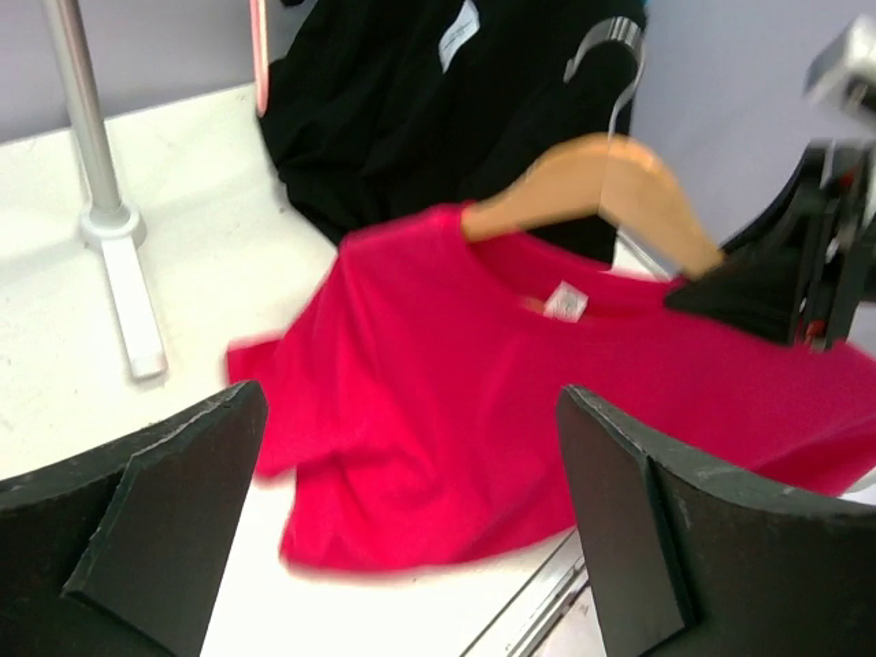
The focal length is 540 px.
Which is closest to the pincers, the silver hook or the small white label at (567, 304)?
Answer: The small white label
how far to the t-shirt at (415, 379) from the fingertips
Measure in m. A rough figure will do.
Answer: 0.33 metres
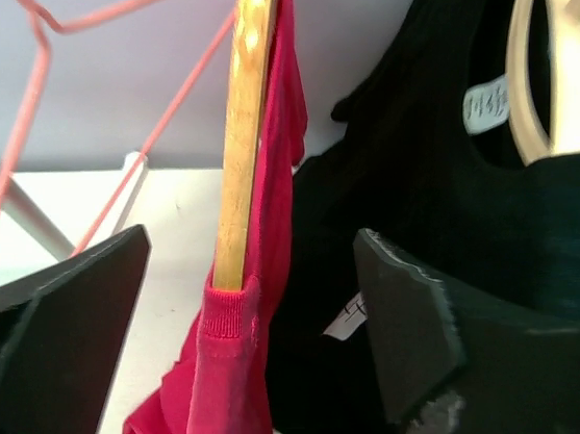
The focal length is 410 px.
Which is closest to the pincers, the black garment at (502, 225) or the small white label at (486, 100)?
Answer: The black garment
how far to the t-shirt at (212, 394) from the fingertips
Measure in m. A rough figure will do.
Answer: 0.05 metres
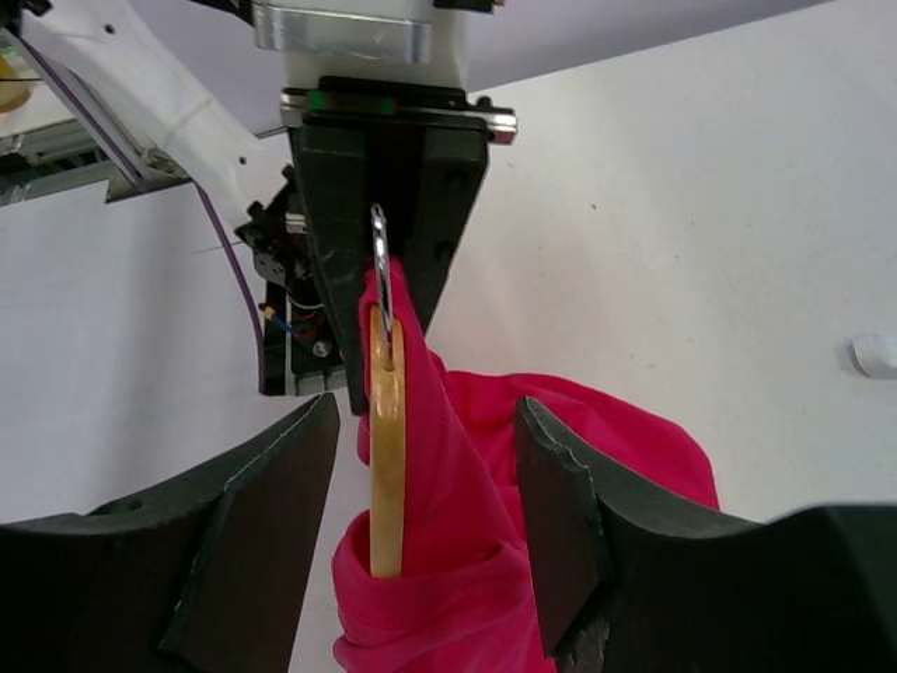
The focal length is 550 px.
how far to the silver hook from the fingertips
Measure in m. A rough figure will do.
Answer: 0.08 metres
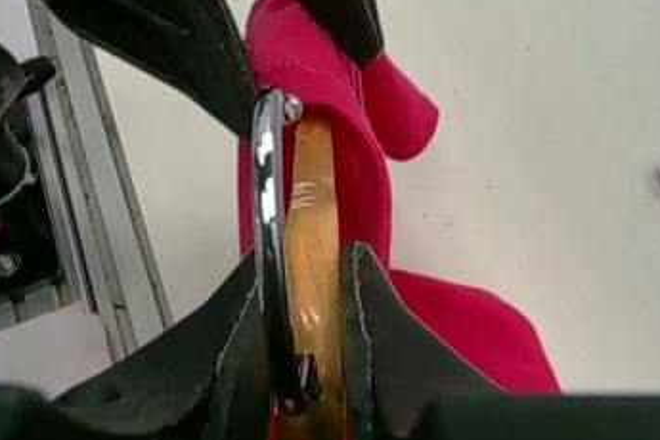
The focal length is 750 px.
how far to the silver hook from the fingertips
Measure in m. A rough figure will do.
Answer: 0.03 metres
